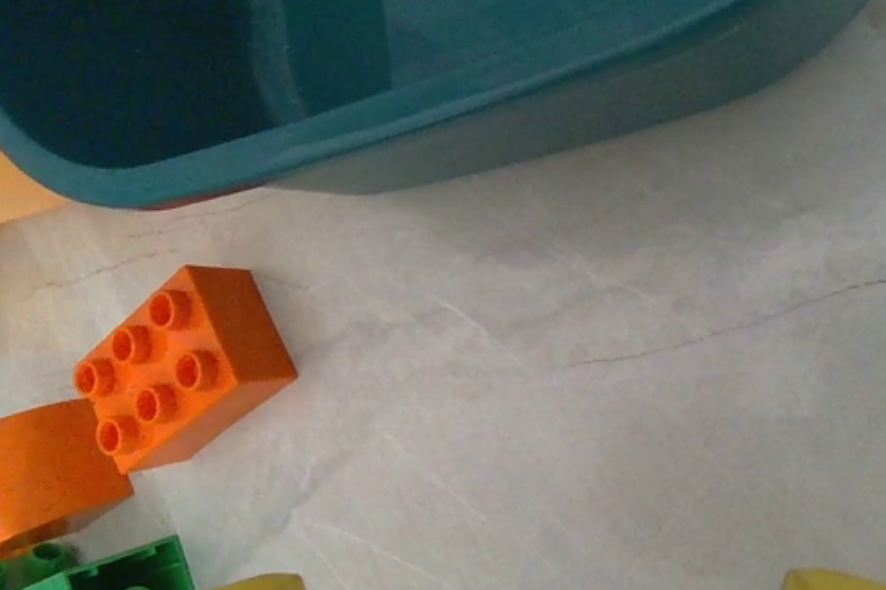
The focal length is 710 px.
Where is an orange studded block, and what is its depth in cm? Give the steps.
Pixel: (197, 357)
Opposite edges: (95, 431), (263, 304)
Size in the image = sqrt((263 - 95)^2 + (431 - 304)^2) = 211 px
Real size: about 5.1 cm
Distance from the camera = focal length * real size / size in the image = 710 * 5.1 / 211 = 17.2 cm
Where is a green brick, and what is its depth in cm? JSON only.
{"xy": [125, 583], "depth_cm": 18.2}
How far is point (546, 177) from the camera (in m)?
0.14
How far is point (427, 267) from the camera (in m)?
0.16
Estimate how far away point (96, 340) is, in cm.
20.6
